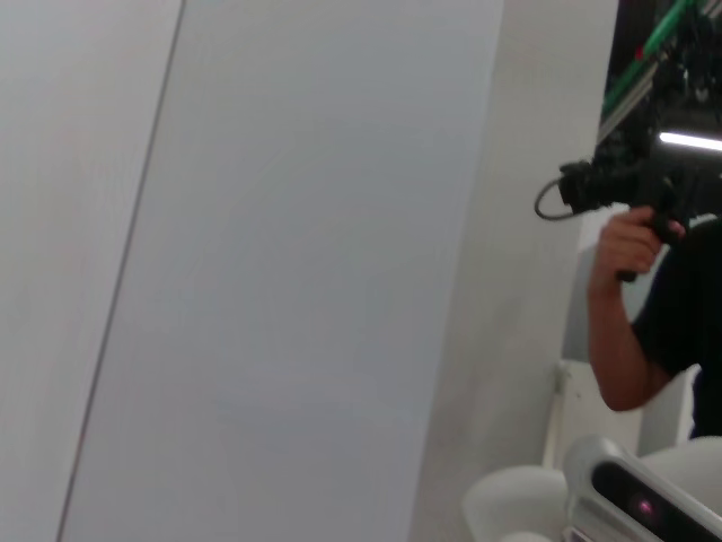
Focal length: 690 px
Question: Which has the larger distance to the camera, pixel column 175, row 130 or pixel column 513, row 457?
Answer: pixel column 513, row 457

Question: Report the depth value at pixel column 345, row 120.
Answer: 827 millimeters

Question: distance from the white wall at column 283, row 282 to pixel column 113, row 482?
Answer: 290 millimeters

